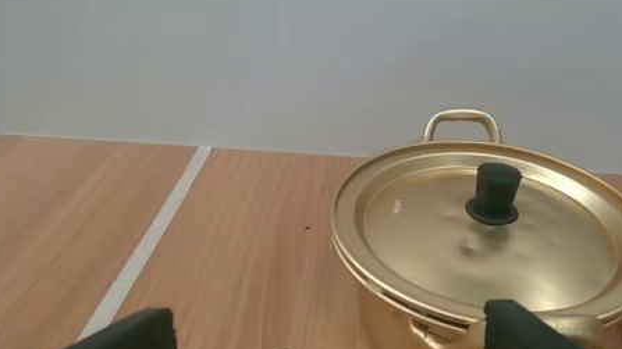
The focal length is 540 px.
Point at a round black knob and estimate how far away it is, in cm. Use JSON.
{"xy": [490, 206], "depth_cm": 27.7}
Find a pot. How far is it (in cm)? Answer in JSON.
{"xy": [447, 227], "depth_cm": 27.7}
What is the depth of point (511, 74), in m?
0.457
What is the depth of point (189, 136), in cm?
48.9
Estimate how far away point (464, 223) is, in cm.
27.8
